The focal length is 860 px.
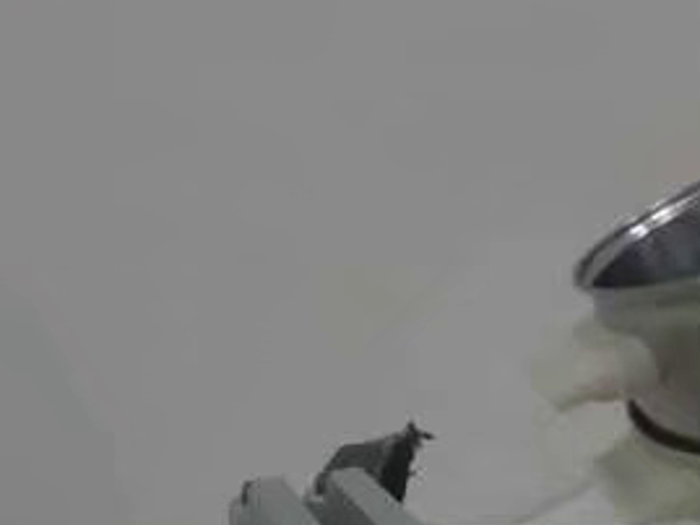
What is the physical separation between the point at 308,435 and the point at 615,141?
342mm

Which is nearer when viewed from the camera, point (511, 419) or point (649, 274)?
point (649, 274)

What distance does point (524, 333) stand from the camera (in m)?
0.694

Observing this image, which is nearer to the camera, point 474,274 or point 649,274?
point 649,274

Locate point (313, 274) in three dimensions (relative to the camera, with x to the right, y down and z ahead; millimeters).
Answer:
(-25, 9, 690)

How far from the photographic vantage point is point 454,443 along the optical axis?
0.707 m

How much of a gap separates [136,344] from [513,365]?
29.2 cm

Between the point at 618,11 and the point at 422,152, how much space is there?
0.637 ft

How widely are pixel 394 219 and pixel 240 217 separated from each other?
0.380ft

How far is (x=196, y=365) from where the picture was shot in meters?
0.700

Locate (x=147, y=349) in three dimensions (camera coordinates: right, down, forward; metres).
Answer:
(-0.148, 0.066, 0.697)

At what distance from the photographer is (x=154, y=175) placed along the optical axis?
67.9cm

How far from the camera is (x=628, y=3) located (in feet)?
2.153

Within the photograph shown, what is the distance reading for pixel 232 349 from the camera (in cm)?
69.8

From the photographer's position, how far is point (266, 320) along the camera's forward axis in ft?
2.281

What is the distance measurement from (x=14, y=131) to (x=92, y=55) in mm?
77

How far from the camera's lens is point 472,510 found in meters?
0.715

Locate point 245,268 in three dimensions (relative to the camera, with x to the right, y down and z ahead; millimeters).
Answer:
(-76, 5, 690)

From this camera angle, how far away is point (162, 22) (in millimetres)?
664

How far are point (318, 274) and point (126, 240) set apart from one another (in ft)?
0.466
